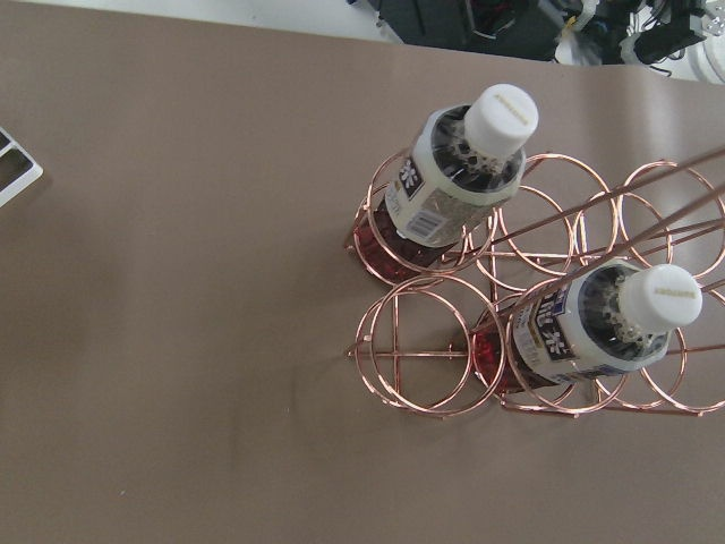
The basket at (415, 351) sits 43.6 cm from the camera.
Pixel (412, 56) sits 51.9 cm from the camera.
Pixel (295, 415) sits 41.2 cm from the camera.
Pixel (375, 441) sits 41.4 cm from the camera.
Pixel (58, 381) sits 39.6 cm from the camera.
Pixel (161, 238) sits 43.6 cm from the camera.
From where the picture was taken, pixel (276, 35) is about 50.6 cm away.
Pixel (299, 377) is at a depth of 42.0 cm.
